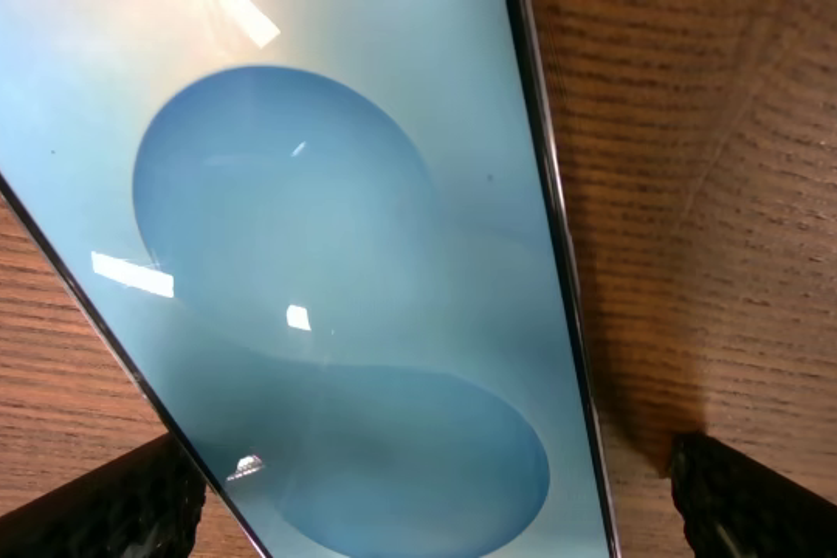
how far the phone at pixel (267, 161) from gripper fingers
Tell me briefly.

61 millimeters in a straight line.

